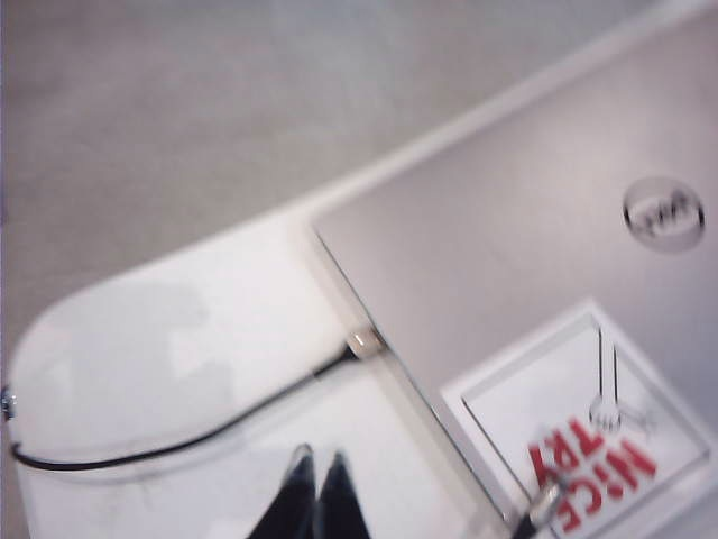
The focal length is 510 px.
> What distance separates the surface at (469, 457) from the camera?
Looks like 23cm.
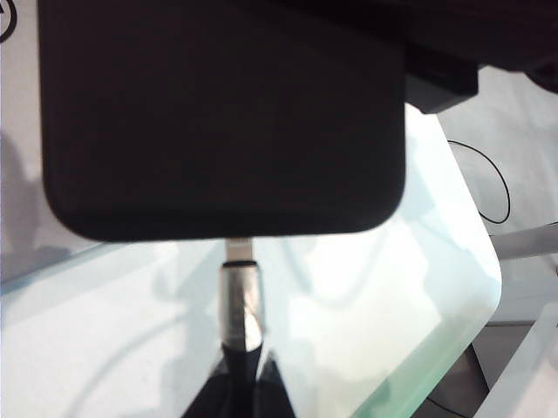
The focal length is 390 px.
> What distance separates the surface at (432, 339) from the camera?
Looks like 33cm.
